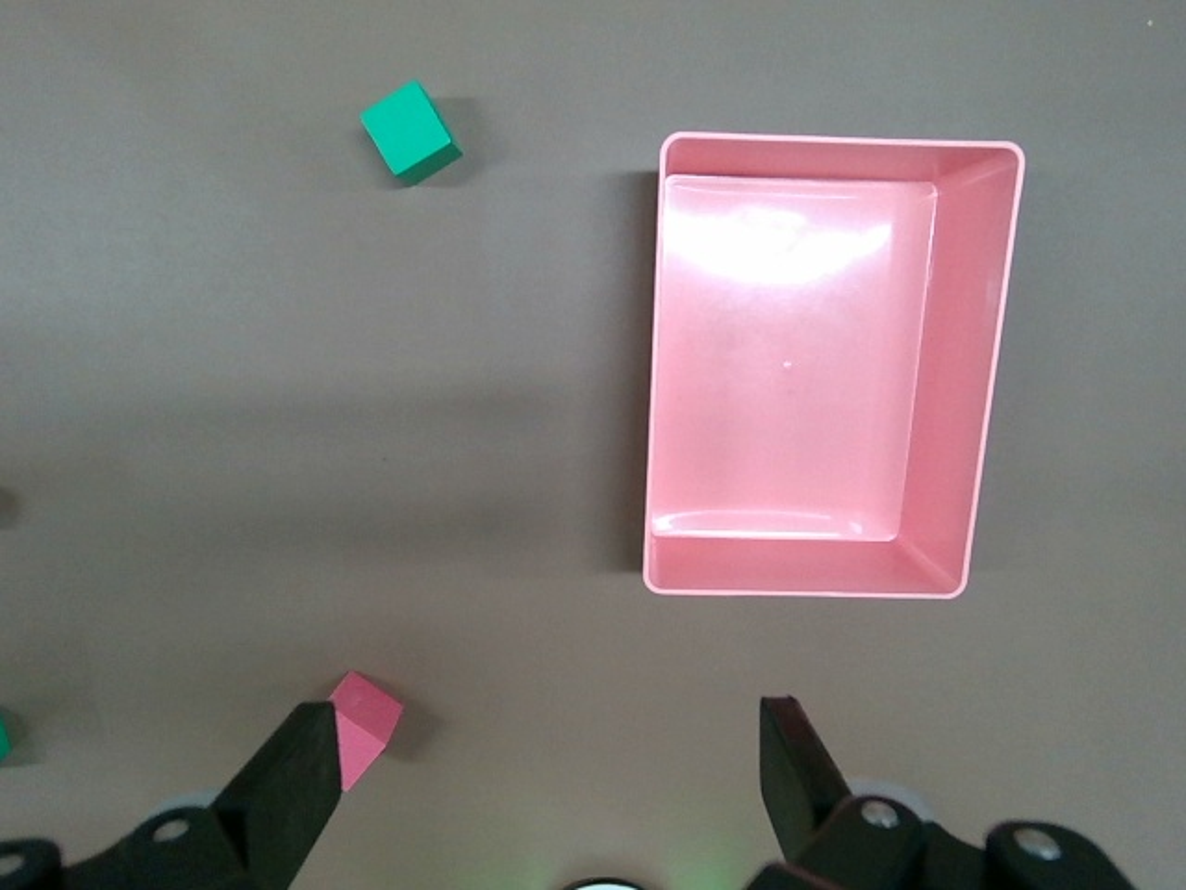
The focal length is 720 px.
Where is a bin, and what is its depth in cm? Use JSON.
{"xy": [964, 371], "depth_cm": 53.5}
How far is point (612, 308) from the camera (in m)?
0.58
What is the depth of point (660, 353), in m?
0.59
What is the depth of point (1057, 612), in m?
0.64
